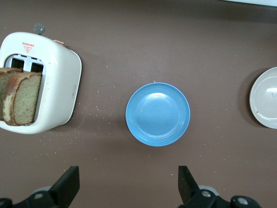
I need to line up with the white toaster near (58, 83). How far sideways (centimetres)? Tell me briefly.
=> For the white toaster near (58, 83): 17.4cm left.
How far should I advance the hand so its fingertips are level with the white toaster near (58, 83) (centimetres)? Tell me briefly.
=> Roughly 22.4cm.
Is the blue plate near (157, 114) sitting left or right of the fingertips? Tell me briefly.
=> Easy: right.
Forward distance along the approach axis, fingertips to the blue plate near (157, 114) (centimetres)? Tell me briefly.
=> Estimated 37.2cm.
